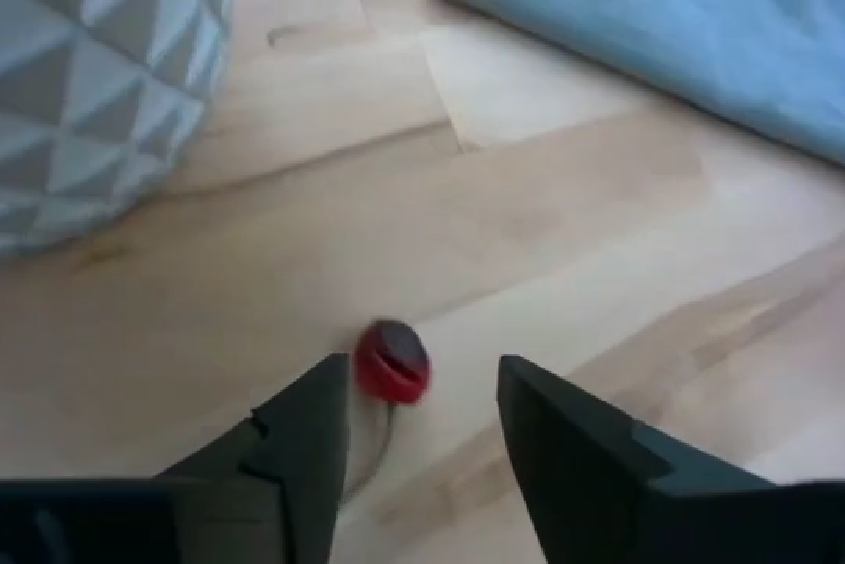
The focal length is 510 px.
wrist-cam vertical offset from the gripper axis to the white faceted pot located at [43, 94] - Up by 5.7 cm
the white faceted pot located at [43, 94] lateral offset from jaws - Left by 5.6 cm
